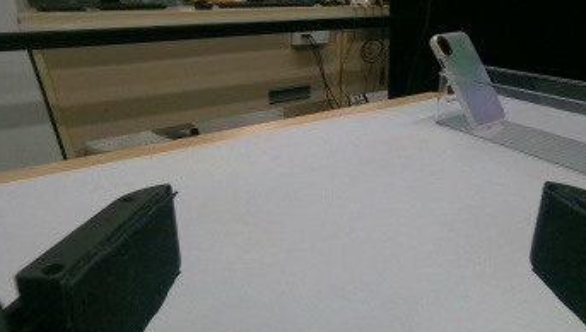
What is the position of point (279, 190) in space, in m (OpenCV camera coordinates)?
(-0.013, 0.024, 0.363)

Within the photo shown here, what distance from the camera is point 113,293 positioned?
0.066m

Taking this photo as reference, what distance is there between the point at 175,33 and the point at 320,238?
98.8 cm

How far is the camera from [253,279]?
0.249 meters

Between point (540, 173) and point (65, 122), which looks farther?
point (65, 122)

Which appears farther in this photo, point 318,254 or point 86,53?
point 86,53

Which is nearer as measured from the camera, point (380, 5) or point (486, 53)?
point (486, 53)

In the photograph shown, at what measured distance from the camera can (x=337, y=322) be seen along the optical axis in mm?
211

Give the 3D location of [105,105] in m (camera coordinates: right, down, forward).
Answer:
(-0.677, -0.219, 1.383)

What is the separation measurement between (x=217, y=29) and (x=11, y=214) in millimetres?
926

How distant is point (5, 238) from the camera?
1.005ft

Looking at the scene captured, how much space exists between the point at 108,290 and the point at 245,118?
1619mm

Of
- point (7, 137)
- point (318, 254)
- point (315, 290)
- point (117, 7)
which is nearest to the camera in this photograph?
point (315, 290)

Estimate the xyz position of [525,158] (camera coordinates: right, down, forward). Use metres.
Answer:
(0.268, -0.009, 0.410)

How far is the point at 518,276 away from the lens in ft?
0.775

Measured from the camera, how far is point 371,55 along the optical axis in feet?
5.991

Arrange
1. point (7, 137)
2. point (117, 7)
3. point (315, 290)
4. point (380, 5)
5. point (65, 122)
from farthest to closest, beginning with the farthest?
point (380, 5) → point (117, 7) → point (65, 122) → point (7, 137) → point (315, 290)

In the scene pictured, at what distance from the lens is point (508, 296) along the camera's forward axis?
0.220 meters

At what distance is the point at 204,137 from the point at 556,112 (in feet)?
1.497

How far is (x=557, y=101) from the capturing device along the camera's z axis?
1.230 feet

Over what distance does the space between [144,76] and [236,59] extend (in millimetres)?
359

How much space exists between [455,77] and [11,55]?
1.303m

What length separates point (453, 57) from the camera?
0.511m
